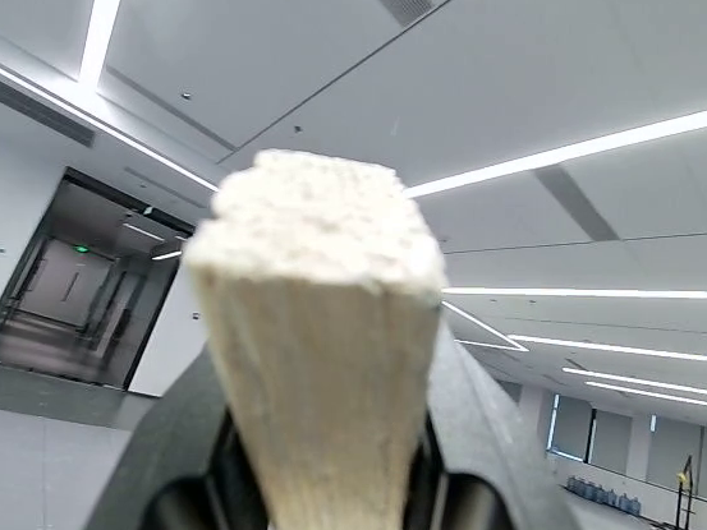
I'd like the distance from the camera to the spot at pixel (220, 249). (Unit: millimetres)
63 millimetres
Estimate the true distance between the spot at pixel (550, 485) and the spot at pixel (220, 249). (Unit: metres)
0.067 metres
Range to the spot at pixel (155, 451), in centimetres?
6.3 centimetres
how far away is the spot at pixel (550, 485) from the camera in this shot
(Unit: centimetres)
6.3 centimetres
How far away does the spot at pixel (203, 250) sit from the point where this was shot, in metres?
0.063 metres
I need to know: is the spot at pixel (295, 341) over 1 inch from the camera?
yes
